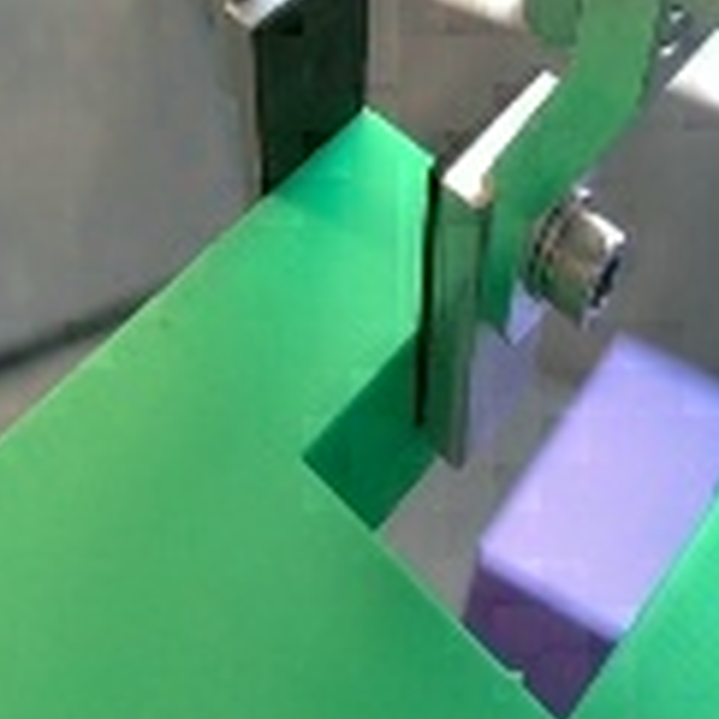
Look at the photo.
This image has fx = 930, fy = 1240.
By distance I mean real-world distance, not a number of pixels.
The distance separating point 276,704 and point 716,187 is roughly 49.8 centimetres.
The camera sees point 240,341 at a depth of 12.7 centimetres.
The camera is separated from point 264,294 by 13.1 centimetres.
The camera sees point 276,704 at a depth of 10.0 centimetres.
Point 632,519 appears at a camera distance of 33.4 centimetres.
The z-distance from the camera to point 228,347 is 12.6 centimetres.
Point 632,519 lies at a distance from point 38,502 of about 26.2 centimetres.
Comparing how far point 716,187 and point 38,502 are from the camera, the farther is point 716,187.
